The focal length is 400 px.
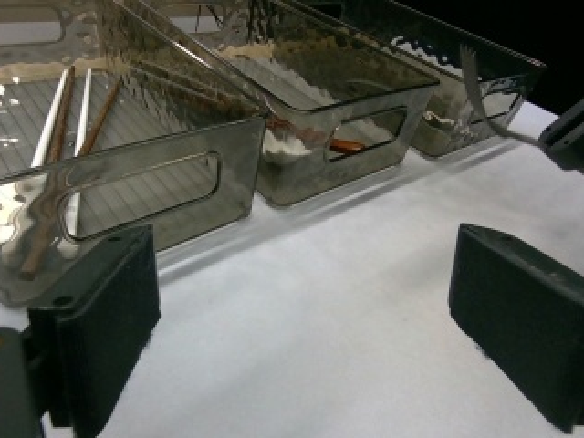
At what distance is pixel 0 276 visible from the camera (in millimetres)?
170

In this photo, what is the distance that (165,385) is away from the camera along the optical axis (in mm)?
172

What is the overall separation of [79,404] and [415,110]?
11.97 inches

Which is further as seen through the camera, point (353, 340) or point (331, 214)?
point (331, 214)

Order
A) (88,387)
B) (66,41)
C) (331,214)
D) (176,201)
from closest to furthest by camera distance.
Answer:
1. (88,387)
2. (176,201)
3. (331,214)
4. (66,41)

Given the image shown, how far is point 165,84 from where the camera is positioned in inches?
12.12

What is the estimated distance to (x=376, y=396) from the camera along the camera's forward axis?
0.19 meters

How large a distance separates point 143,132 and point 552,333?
31.1cm

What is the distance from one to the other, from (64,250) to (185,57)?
0.531ft

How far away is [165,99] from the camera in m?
0.32

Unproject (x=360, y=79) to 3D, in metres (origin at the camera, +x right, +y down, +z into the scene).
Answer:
(0.064, -0.132, 0.378)

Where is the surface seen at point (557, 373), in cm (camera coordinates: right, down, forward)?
(4.7, 2.7, 7.2)

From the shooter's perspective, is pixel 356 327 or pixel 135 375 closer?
pixel 135 375

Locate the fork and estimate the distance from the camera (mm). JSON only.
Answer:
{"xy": [471, 81], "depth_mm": 326}

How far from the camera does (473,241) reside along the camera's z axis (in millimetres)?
92

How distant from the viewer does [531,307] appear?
0.08 meters

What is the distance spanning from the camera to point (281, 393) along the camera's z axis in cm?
18.1

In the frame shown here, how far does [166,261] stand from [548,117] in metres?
0.52
